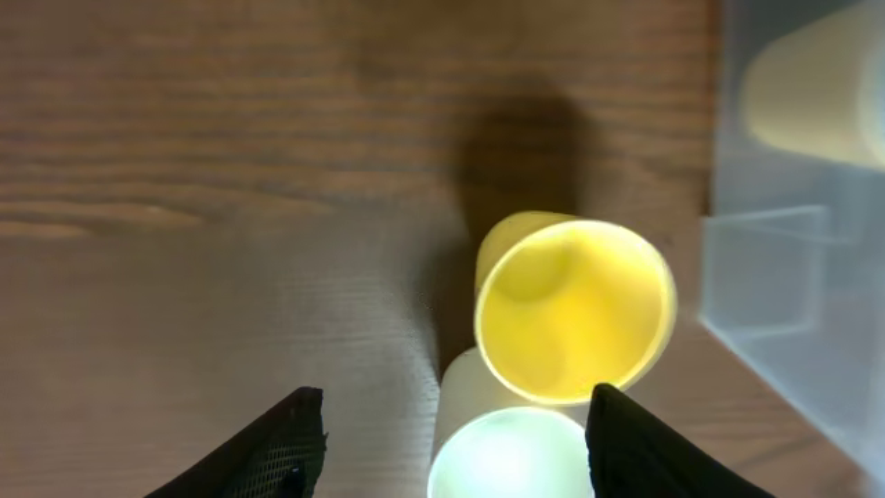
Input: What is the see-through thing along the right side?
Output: A clear plastic container
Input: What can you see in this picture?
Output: Cups, a clear plastic container, a wooden surface and gripper fingers
Input: In this wrist-cam shot, is the yellow cup at (574, 310) on the left or the right side of the fingers?
Output: right
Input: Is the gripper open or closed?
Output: Open
